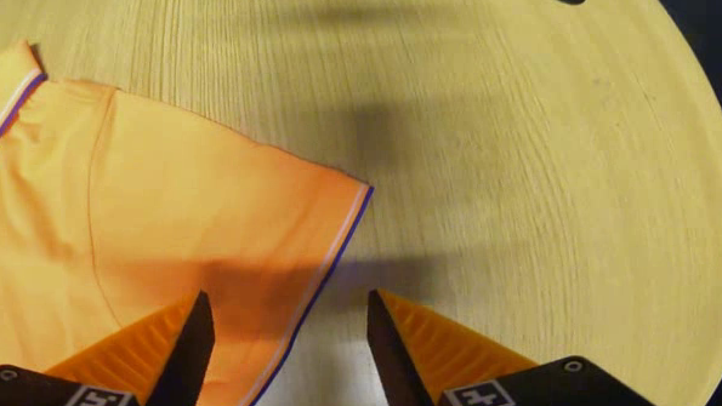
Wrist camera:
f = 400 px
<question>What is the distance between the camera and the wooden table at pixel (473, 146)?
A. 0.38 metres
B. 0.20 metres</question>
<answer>B.</answer>
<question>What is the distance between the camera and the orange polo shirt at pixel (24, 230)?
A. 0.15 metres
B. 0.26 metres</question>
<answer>A.</answer>
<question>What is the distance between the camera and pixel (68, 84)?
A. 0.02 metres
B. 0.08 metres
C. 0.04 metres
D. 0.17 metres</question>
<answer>D.</answer>
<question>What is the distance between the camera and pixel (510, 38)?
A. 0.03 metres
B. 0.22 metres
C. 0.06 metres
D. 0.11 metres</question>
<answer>B.</answer>
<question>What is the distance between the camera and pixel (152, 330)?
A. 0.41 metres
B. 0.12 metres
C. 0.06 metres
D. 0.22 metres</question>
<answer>B.</answer>
